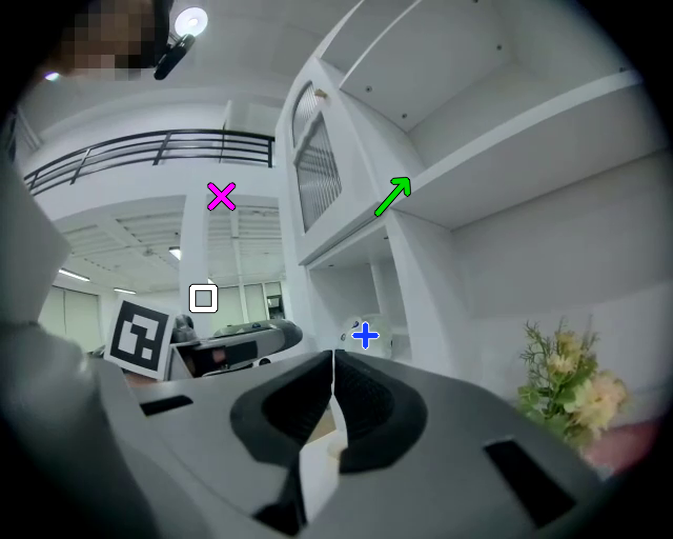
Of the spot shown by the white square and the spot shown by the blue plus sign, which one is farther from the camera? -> The spot shown by the white square is deeper.
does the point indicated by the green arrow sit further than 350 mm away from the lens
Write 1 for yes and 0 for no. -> 0
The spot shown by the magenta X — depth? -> It's 1335 mm away.
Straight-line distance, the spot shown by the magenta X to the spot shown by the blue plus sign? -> They're about 1850 mm apart.
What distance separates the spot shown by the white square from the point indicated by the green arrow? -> Close to 1610 mm.
